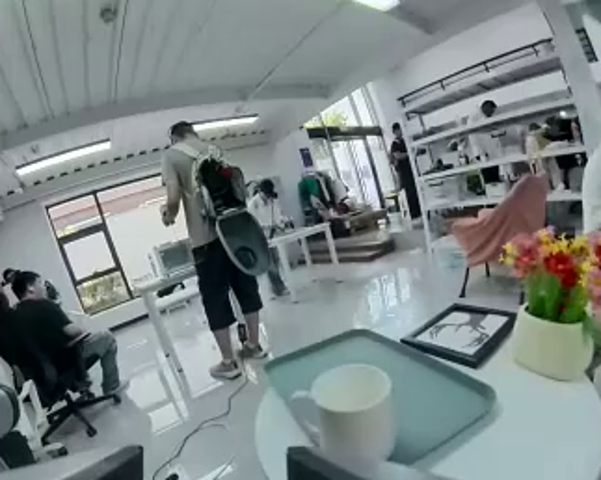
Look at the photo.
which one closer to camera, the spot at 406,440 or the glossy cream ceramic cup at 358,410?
The glossy cream ceramic cup at 358,410
